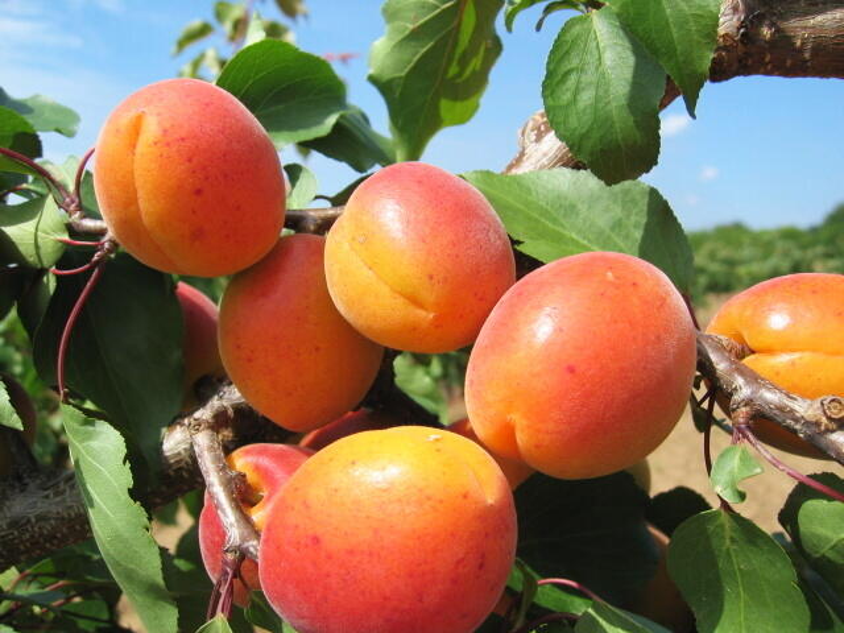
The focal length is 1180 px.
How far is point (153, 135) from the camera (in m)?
0.252
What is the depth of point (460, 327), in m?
0.247
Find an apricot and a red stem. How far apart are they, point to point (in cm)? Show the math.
Apricot: pixel (582, 365), depth ≈ 22.4 cm
Red stem: pixel (71, 326), depth ≈ 28.4 cm
Offset in the image plane ≈ 11.5 cm
Depth offset = 28.4 - 22.4 = 6.0 cm
Straight-line distance = √(offset in the image plane² + depth offset²) = √(11.5² + 6.0²) = 13.0 cm
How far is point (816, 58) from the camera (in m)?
0.273
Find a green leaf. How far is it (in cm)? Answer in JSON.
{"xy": [587, 219], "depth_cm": 27.9}
